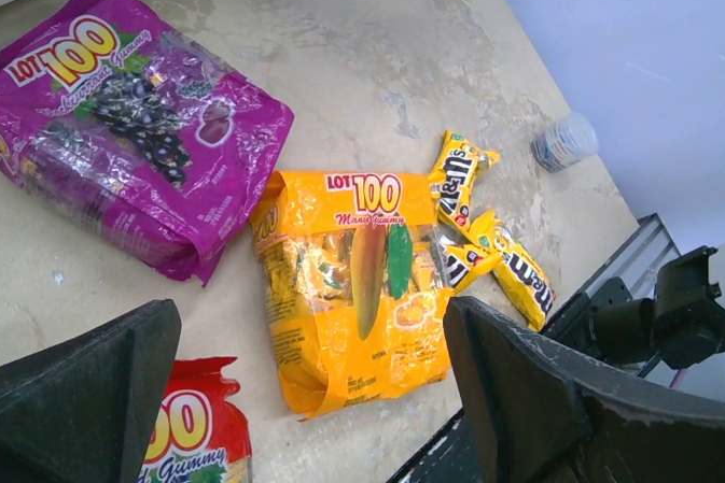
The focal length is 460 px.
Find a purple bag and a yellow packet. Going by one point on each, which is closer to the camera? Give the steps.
Purple bag: at (123, 125), depth ≈ 27.5 cm
Yellow packet: at (360, 294), depth ≈ 30.8 cm
Depths: 27.5 < 30.8
Closer: purple bag
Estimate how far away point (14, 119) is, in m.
0.235
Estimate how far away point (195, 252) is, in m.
0.262
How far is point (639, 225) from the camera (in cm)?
68.8
